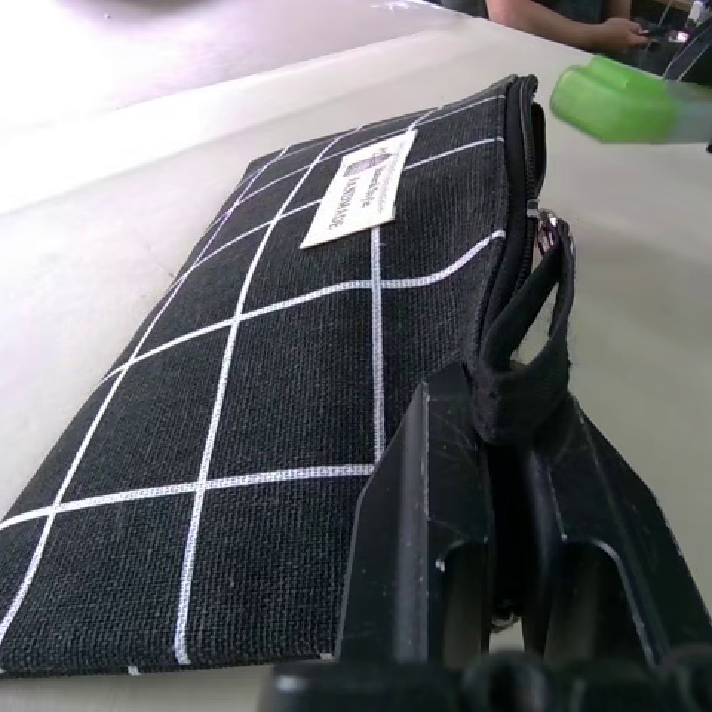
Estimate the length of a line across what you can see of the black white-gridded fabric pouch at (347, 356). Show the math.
Real size ≈ 17.0 cm
Endpoints: (127, 673), (535, 89)
Apparent size = √((535 − 127)² + (673 − 89)²) = 712 px
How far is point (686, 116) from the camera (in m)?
0.198
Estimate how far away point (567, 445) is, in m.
0.067
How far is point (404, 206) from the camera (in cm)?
15.4
